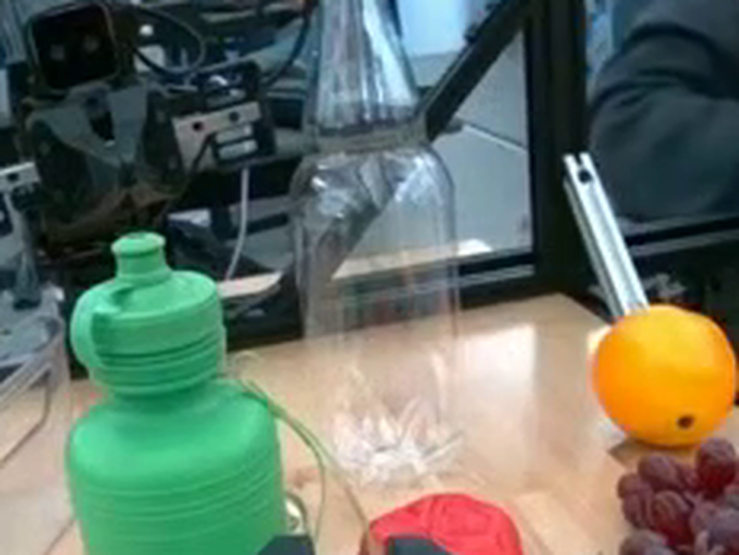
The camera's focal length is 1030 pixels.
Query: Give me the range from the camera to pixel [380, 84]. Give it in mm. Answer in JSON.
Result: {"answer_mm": 531}
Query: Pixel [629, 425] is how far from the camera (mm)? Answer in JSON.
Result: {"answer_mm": 565}
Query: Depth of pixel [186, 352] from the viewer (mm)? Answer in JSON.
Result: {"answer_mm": 317}
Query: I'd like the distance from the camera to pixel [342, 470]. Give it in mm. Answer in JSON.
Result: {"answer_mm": 577}
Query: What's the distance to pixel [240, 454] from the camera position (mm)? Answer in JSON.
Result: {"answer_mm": 326}
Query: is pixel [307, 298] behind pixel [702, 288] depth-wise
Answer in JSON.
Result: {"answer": false}
